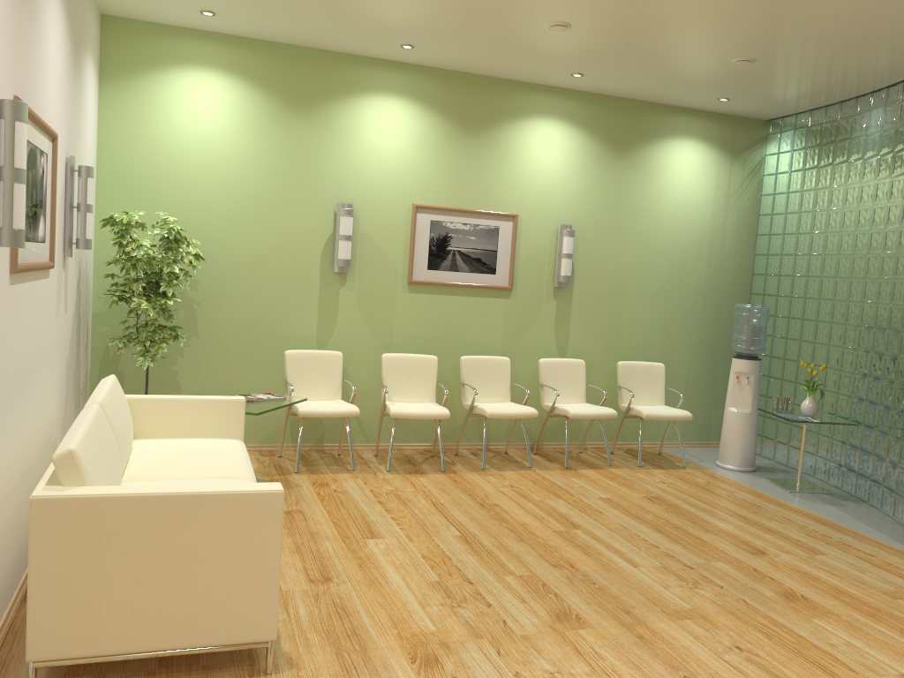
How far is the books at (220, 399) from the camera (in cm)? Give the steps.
Opposite edges: (196, 395), (247, 402)
Real span ≈ 35.2 cm
Span in pixels = √((247 − 196)² + (402 − 395)²) = 51 px
Focal length ≈ 780 px
Depth = focal length × real span / span in pixels = 780 × 35.2 / 51 = 538.4 cm
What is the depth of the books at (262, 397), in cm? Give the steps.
Opposite edges: (237, 395), (286, 398)
Real span ≈ 34.9 cm
Span in pixels = √((286 − 237)² + (398 − 395)²) = 49 px
Depth = focal length × real span / span in pixels = 780 × 34.9 / 49 = 555.6 cm
